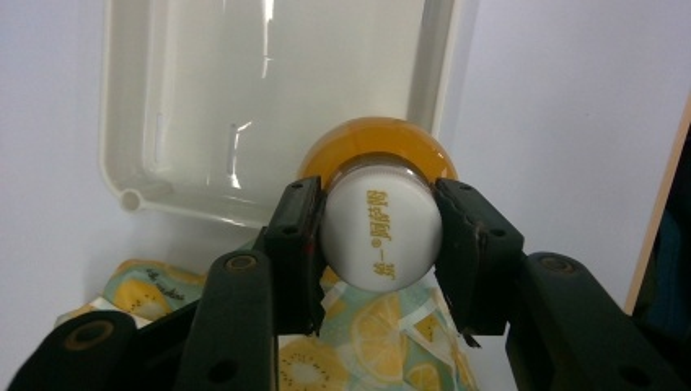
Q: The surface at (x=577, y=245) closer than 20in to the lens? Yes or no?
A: yes
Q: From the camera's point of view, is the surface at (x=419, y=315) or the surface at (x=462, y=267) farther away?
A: the surface at (x=419, y=315)
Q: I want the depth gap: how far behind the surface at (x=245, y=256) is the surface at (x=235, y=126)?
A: 6.7in
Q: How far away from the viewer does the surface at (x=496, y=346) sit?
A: 10.3in
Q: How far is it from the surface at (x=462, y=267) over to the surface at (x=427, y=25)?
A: 7.7in
